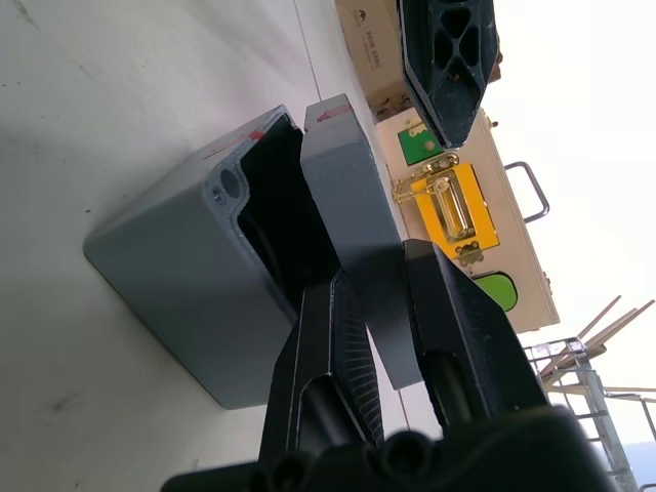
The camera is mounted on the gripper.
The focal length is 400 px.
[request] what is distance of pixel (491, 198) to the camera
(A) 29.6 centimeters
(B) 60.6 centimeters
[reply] (B)
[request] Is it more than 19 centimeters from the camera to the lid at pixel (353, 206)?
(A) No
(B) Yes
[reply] (A)
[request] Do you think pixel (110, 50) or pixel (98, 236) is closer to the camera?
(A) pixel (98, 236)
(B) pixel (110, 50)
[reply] (A)
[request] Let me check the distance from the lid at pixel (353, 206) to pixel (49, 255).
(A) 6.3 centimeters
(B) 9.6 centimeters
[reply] (A)
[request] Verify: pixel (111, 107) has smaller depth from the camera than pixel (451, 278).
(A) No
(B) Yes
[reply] (A)
